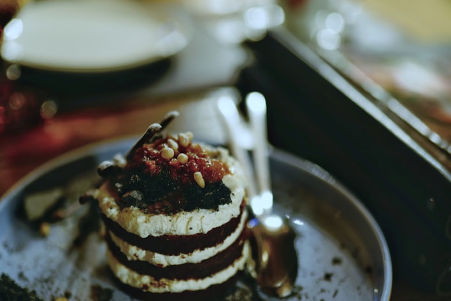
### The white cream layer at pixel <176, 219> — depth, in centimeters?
32

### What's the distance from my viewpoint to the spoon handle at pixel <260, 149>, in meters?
0.40

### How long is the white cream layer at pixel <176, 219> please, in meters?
0.06

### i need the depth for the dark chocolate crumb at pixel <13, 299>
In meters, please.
0.32

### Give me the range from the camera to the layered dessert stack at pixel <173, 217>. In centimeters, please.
33

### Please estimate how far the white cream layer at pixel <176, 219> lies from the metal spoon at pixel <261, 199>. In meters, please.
0.08

